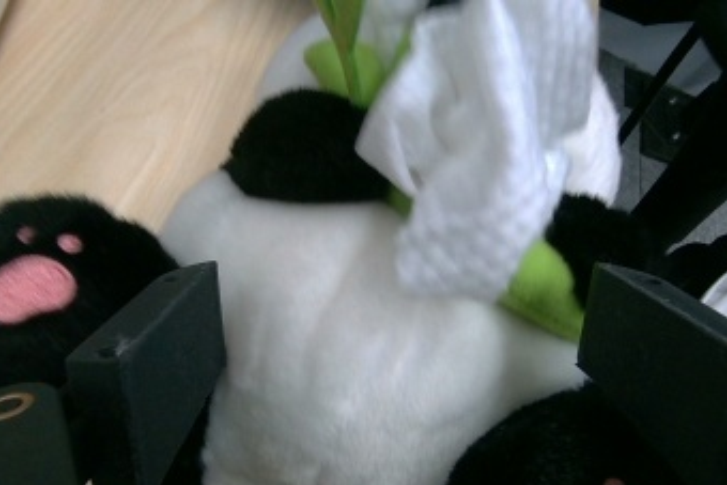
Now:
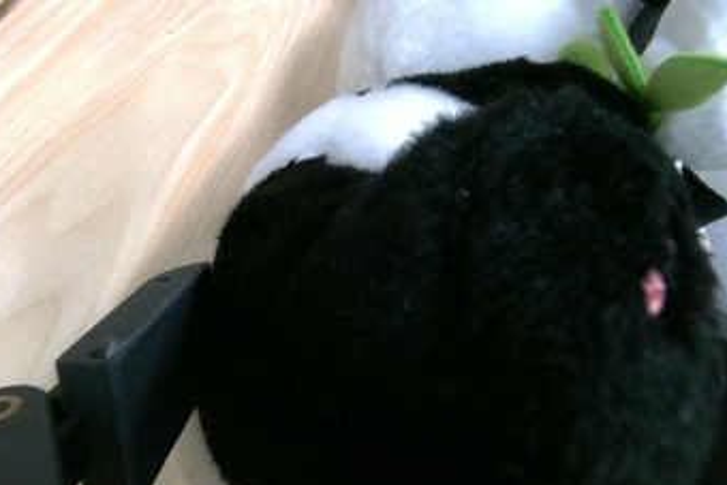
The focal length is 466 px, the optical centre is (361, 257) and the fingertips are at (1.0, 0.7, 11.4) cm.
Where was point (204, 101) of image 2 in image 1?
[133, 166]
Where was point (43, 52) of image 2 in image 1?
out of view
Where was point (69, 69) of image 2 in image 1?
[13, 162]
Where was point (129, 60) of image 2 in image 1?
[65, 144]
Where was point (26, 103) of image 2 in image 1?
out of view
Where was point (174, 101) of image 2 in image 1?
[106, 170]
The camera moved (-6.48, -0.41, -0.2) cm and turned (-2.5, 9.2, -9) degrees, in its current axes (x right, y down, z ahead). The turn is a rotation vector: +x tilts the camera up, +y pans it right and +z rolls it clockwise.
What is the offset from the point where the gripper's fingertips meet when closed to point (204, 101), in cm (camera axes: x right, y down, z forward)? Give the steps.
In image 1: (133, 166)
Lens distortion: small
Corrected for the turn = (133, 166) rotated by (2.5, -9.2, 9) degrees = (50, 90)
Shift in x = 50 - 204 = -154 px
Pixels from centre = 50 - 361 = -311 px
Depth = (focal length · move right - pixels from centre · move ahead) / shift = (466 · (-6.48) - (-311) · (-0.2)) / (-154) = (-3019.68 - 62.2) / (-154) = -3081.88 / (-154) = 20.0 cm
Right of the camera = (x - centre x) · depth / focal length = (204 - 361) · 20.0 / 466 = -6.7 cm
Down from the camera = (y - centre y) · depth / focal length = (101 - 257) · 20.0 / 466 = -6.7 cm
From the fingertips = (right, down, depth) - fingertips = (-6.7, -6.7, 20.0) - (1.0, 0.7, 11.4) = (-7.7, -7.4, 8.6) cm
Between the fingers? no
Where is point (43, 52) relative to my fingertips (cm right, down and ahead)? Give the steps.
In image 1: out of view, so can't triangulate
Estimated depth ≈ 17.8 cm
Right of the camera ≈ -12.3 cm
Down from the camera ≈ -7.9 cm
From the fingertips = (right, down, depth) - fingertips = (-12.3, -7.9, 17.8) - (1.0, 0.7, 11.4) = (-13.3, -8.6, 6.4) cm
Between the fingers? no
